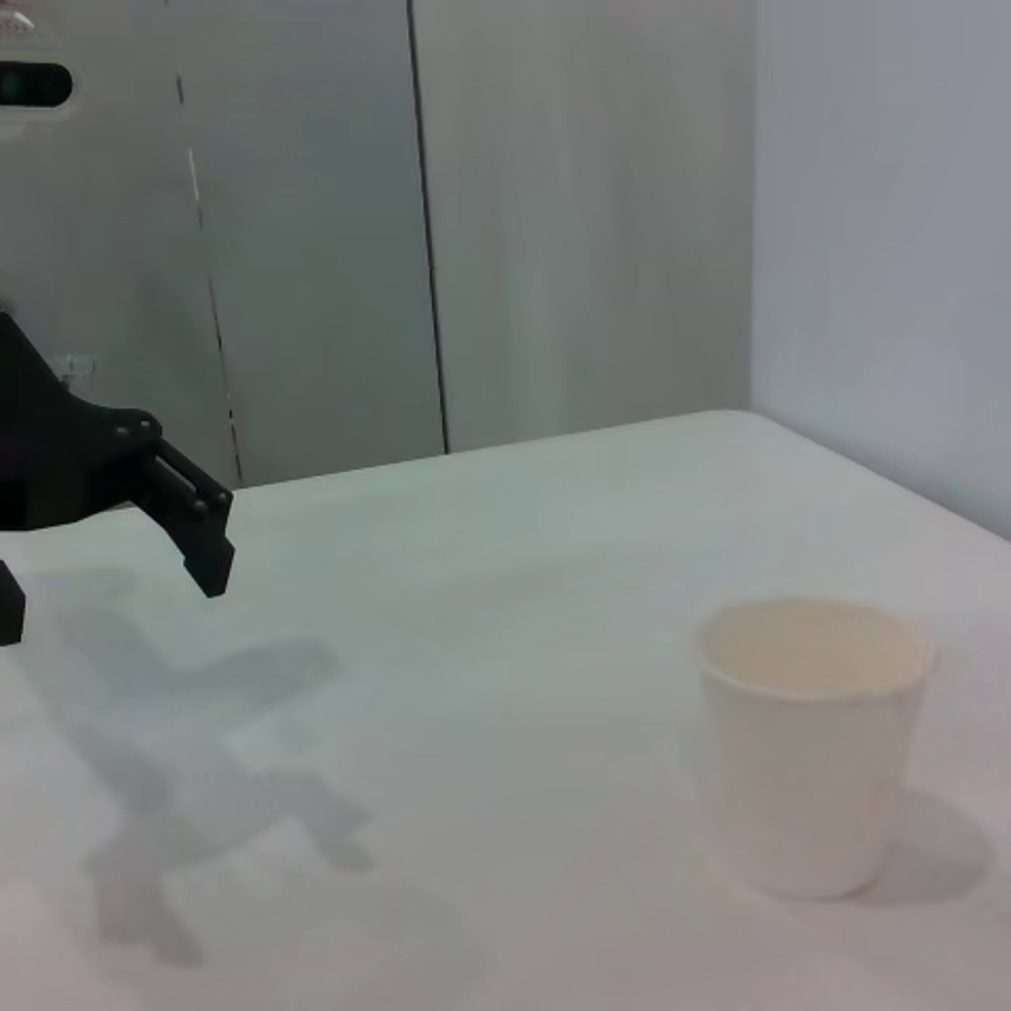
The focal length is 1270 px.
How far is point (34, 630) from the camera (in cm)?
75.0
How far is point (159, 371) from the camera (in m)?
1.883
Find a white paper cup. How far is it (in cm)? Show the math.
Location: (822, 822)
Edges: (816, 601), (816, 898)
Apparent span = 898 - 601 = 297 px
Actual span ≈ 10.9 cm
Distance = focal length × actual span / apparent span = 1270 × 10.9 / 297 = 46.6 cm
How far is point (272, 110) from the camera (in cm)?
173.6
